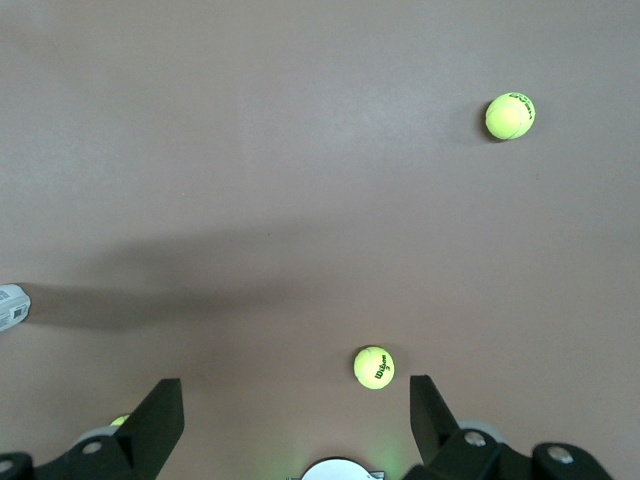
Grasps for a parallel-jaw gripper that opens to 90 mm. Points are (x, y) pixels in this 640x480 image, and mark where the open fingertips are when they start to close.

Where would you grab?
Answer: [[348, 370], [398, 360]]

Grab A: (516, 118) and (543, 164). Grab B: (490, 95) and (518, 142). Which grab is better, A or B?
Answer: B

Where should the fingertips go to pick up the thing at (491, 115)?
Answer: [[503, 88], [511, 145]]

